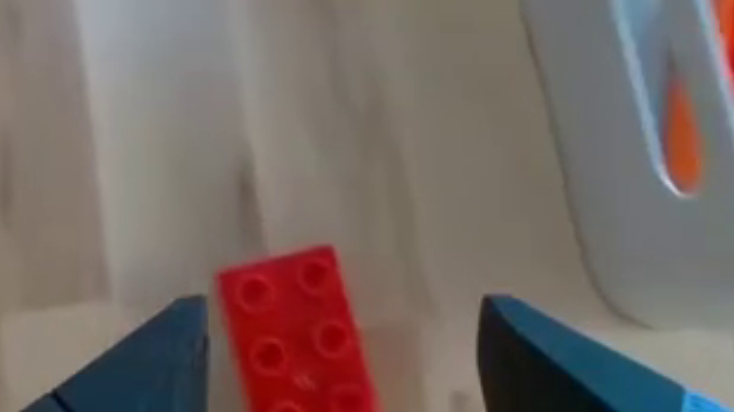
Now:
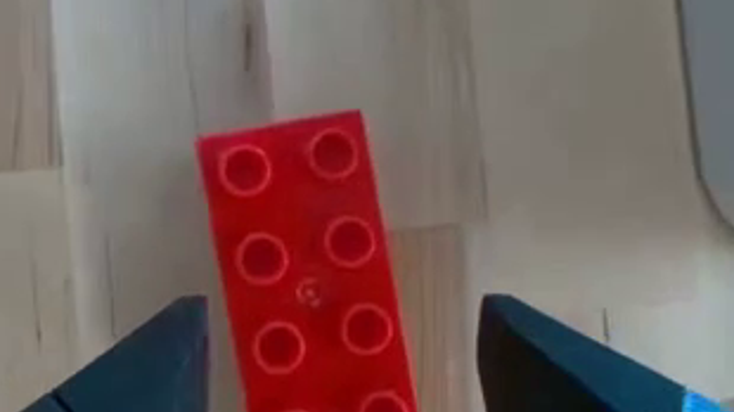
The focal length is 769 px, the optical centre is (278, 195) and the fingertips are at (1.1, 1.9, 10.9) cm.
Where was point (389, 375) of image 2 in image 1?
out of view
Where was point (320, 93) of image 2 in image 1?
[300, 232]
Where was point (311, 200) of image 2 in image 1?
[302, 310]
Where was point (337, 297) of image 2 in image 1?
[325, 380]
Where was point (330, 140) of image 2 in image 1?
[312, 267]
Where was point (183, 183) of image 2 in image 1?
[204, 306]
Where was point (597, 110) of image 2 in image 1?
[507, 229]
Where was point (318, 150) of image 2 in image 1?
[304, 275]
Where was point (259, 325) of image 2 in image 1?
[271, 406]
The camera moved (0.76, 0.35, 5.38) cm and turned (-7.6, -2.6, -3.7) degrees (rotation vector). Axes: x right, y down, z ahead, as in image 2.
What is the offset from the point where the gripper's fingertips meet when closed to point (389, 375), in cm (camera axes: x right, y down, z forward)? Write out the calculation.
Same point in image 1: out of view, so can't triangulate
Estimated depth ≈ 13.7 cm
Right of the camera = (x − centre x) × depth ÷ focal length = (389 − 278) × 13.7 ÷ 769 = 2.0 cm
Down from the camera = (y − centre y) × depth ÷ focal length = (375 − 195) × 13.7 ÷ 769 = 3.2 cm
From the fingertips = (right, down, depth) − fingertips = (2.0, 3.2, 13.7) − (1.1, 1.9, 10.9) = (0.9, 1.3, 2.8) cm
Between the fingers? no
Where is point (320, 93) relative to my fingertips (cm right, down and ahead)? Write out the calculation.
Same point in image 1: (300, 232)
Lens distortion: small
Corrected for the turn = (300, 232) rotated by (7.6, 2.6, 3.7) degrees = (336, 132)
Disparity in y = 132 − 93 = 39 px
Pixels from centre = 132 − 195 = -63 px
Depth = (focal length × move down − pixels from centre × move ahead) ÷ disparity = (769 × 0.35 − (-63) × 5.38) ÷ 39 = (269.15 − (-338.94)) ÷ 39 = 608.09 ÷ 39 = 15.6 cm
Right of the camera = (x − centre x) × depth ÷ focal length = (320 − 278) × 15.6 ÷ 769 = 0.9 cm
Down from the camera = (y − centre y) × depth ÷ focal length = (93 − 195) × 15.6 ÷ 769 = -2.1 cm
From the fingertips = (right, down, depth) − fingertips = (0.9, -2.1, 15.6) − (1.1, 1.9, 10.9) = (-0.2, -4.0, 4.7) cm
Between the fingers? no
